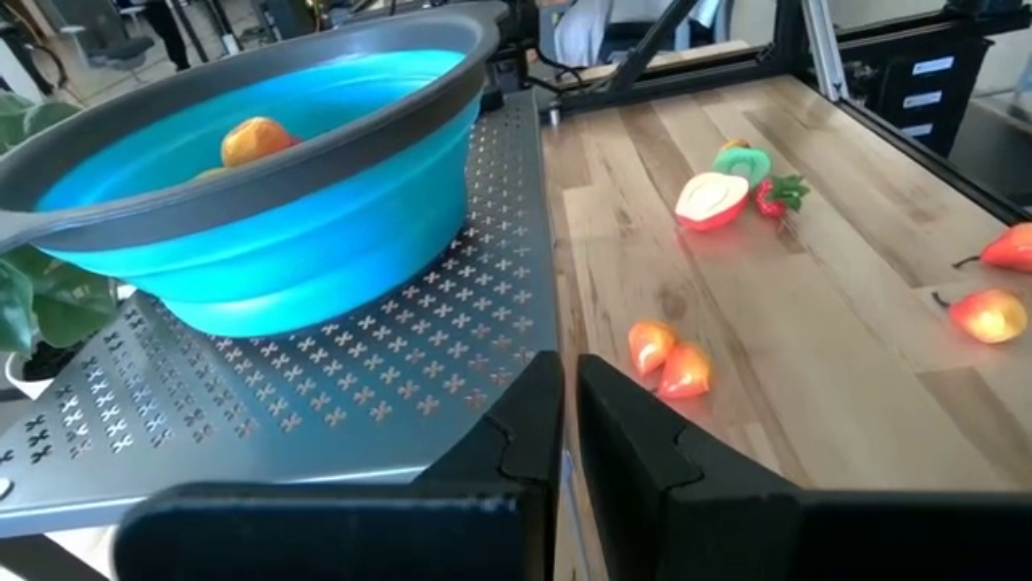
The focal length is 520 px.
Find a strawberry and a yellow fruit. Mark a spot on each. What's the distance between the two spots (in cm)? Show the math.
Strawberry: pixel (779, 191), depth ≈ 43.1 cm
Yellow fruit: pixel (260, 137), depth ≈ 22.8 cm
Offset across the image ≈ 33.0 cm
Depth offset = 43.1 - 22.8 = 20.3 cm
Distance = √(offset across the image² + depth offset²) = √(33.0² + 20.3²) = 38.7 cm
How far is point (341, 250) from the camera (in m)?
0.178
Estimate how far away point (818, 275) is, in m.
0.379
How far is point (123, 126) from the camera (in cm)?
24.5
